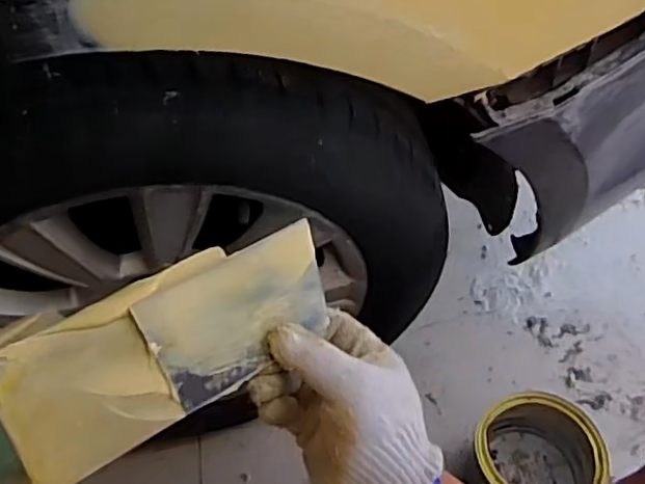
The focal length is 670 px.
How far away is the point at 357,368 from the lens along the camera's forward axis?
417 mm

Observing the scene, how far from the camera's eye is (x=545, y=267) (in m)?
1.132

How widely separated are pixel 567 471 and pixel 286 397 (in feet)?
2.086

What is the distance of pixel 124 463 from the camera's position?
0.965 m

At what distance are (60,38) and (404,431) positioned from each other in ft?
1.013

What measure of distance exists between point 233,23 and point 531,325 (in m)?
0.812

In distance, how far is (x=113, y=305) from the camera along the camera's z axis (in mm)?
407

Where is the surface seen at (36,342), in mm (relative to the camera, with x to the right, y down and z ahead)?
(-164, 57, 383)

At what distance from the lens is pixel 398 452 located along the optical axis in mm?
402

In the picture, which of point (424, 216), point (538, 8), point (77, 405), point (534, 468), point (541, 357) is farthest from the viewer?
point (541, 357)

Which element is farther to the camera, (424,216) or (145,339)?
(424,216)

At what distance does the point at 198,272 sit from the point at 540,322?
77.9cm

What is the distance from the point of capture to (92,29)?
382 millimetres

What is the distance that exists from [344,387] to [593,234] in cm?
88.5

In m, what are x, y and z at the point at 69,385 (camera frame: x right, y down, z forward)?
(-0.145, 0.082, 0.382)

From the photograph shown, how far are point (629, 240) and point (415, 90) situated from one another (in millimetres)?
824

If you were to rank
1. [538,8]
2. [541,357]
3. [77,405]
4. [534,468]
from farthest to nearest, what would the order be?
[541,357]
[534,468]
[538,8]
[77,405]

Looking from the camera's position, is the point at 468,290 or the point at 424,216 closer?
the point at 424,216

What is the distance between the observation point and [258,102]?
21.16 inches

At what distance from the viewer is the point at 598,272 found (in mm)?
1121

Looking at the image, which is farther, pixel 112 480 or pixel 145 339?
pixel 112 480

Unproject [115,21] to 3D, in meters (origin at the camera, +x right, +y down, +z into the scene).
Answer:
(-0.119, -0.127, 0.384)

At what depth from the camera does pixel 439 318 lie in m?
1.101
